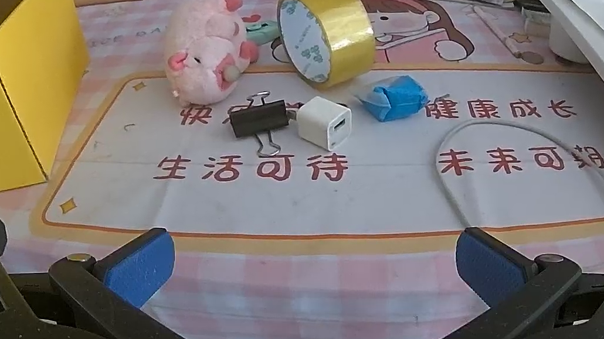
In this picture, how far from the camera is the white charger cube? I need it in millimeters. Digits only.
296
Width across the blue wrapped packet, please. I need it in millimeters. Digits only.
32
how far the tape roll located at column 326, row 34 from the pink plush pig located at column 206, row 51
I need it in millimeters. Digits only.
95
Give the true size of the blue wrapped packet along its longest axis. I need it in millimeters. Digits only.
49
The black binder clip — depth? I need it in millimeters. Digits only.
320
